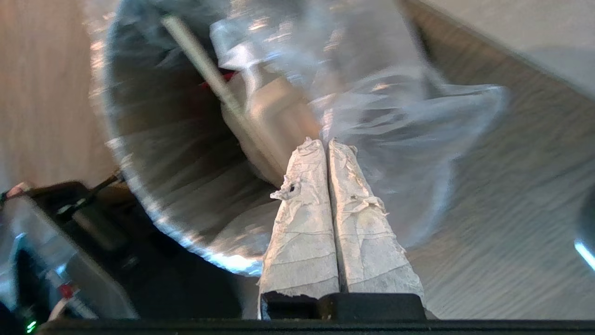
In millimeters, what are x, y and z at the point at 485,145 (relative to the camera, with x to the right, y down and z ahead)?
(246, -29, 392)

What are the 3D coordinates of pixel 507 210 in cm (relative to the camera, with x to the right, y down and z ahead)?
(28.3, 5.9, 40.1)

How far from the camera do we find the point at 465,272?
1.467 ft

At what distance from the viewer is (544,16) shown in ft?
1.096

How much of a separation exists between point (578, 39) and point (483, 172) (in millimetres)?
176

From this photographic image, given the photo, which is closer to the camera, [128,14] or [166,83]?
[128,14]

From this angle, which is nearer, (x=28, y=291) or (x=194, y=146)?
(x=194, y=146)

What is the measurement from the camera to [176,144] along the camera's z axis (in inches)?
10.37

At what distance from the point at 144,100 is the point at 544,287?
53.8cm

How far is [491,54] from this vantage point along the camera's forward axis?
362 mm

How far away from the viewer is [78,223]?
46.6 centimetres

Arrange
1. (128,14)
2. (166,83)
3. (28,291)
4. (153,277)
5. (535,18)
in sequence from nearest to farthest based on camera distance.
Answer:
1. (128,14)
2. (166,83)
3. (535,18)
4. (153,277)
5. (28,291)

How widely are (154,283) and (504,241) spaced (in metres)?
0.514

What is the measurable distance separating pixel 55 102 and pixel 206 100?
771mm

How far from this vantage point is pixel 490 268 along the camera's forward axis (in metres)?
0.430

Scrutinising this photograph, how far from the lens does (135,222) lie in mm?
520

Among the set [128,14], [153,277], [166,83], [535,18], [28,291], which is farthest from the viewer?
[28,291]

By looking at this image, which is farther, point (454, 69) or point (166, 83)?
point (454, 69)

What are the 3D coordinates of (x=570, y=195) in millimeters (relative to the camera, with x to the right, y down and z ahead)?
(338, 35, 367)

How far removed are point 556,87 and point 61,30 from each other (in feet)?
3.127

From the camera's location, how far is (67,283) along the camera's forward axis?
0.482 m

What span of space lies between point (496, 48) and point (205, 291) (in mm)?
591

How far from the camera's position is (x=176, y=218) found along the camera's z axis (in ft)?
0.729
